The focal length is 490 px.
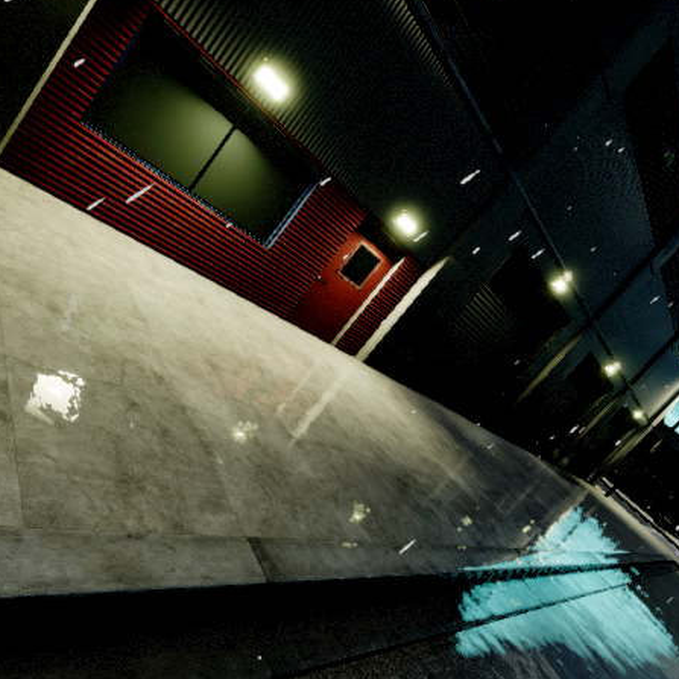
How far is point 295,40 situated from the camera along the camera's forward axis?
6.52m

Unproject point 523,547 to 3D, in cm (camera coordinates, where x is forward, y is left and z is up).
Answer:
(699, -273, -308)

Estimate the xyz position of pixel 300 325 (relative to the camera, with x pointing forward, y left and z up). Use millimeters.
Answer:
(9520, 751, 255)

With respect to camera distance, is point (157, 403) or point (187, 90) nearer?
point (157, 403)

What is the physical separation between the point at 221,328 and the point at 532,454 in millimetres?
16888

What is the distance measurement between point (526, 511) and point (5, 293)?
9137mm

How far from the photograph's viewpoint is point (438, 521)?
550 cm

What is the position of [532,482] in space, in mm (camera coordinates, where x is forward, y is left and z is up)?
(13053, -5326, -3939)

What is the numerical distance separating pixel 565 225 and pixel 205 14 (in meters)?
9.55

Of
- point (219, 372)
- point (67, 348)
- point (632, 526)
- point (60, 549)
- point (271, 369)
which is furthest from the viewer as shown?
point (632, 526)

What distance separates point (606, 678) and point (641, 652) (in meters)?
2.70

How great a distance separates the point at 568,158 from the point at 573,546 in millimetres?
8266

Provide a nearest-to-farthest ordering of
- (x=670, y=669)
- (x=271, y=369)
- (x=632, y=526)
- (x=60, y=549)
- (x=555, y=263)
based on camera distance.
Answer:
(x=60, y=549) < (x=271, y=369) < (x=670, y=669) < (x=555, y=263) < (x=632, y=526)

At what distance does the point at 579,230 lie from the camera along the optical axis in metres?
12.5

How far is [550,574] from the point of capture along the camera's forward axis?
742cm

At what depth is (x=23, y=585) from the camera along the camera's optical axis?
186cm

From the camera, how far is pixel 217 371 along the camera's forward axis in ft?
16.0

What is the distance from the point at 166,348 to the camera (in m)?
4.52

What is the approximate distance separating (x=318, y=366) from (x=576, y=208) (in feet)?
27.2

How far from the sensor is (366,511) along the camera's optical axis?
176 inches

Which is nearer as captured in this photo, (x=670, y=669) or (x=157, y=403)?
(x=157, y=403)

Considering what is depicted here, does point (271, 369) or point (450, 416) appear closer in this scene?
point (271, 369)

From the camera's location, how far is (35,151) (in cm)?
579
